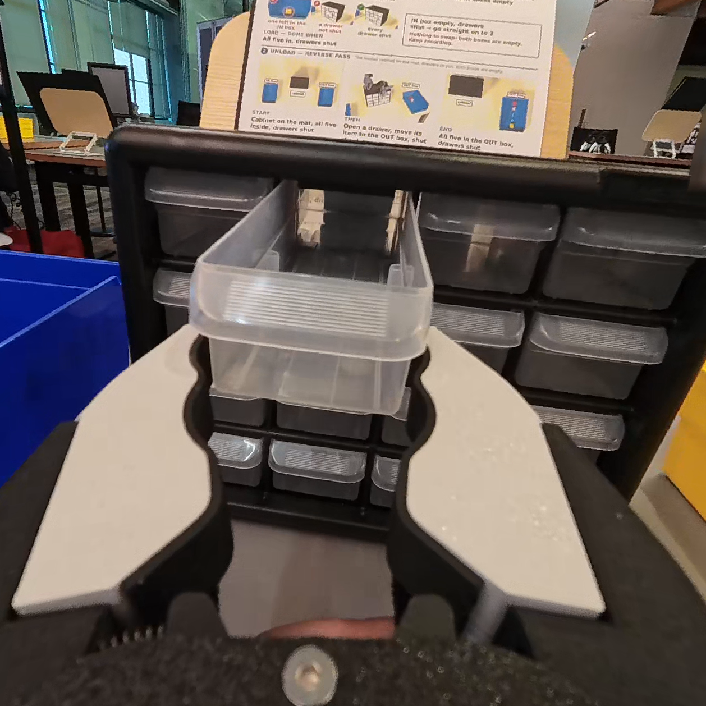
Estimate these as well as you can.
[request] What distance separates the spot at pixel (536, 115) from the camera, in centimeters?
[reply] Around 43.7 cm
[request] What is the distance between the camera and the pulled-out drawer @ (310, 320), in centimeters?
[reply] Around 9.9 cm
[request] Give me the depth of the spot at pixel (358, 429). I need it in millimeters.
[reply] Around 251 mm
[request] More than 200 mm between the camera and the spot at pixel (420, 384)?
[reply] No
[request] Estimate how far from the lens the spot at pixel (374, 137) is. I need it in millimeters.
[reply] Around 427 mm
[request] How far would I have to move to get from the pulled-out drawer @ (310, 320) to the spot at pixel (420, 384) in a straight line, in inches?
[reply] Around 1.1 in
